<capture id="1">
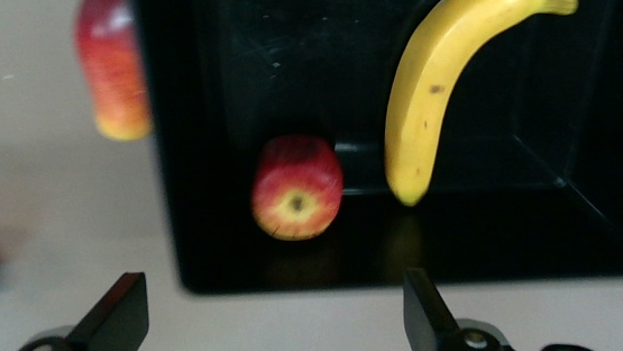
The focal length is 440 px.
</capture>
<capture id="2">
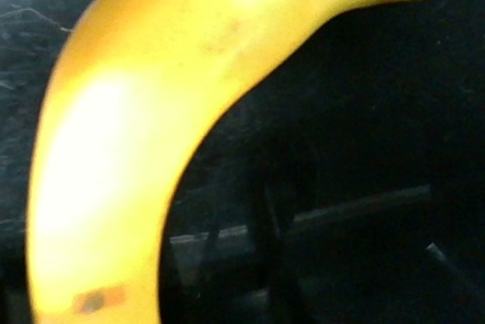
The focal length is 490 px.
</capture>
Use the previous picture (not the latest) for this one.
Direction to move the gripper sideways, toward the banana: right.
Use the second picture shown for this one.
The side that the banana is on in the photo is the left.
